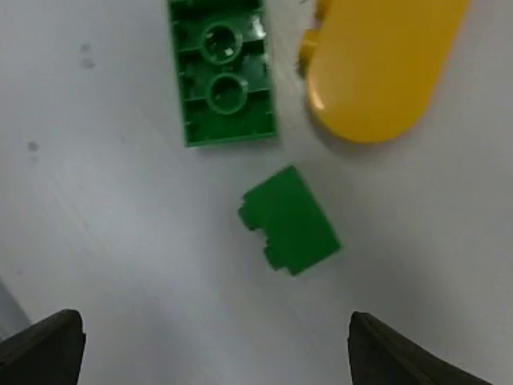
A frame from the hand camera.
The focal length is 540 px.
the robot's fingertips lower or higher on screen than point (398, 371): higher
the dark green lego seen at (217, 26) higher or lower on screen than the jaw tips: higher
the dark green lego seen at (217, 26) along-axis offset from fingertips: 0.083 meters
